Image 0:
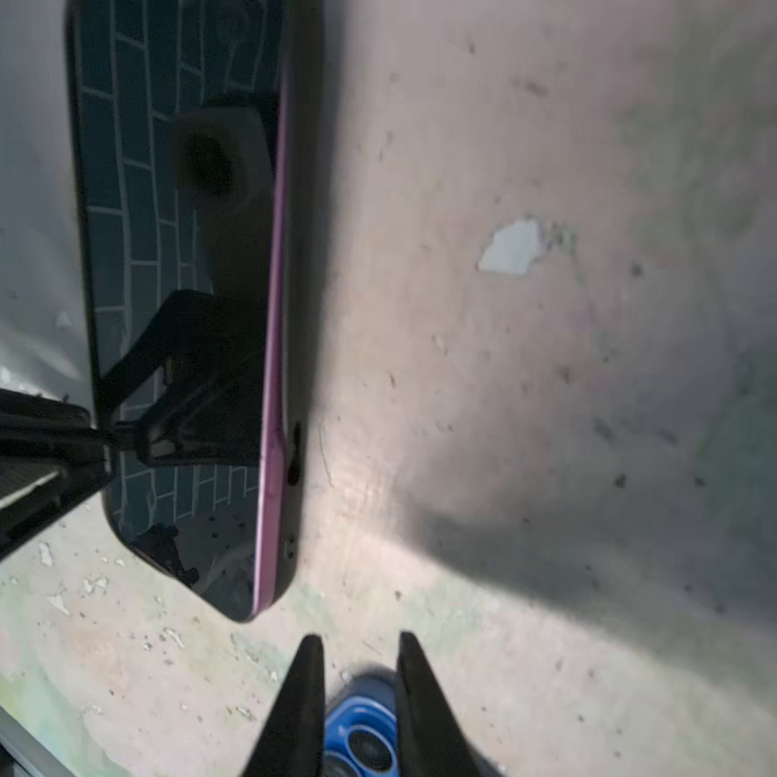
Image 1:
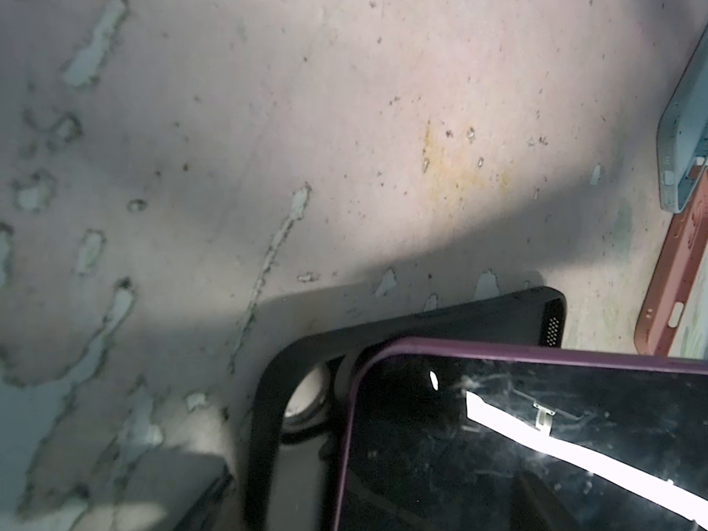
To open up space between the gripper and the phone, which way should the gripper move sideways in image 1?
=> Left
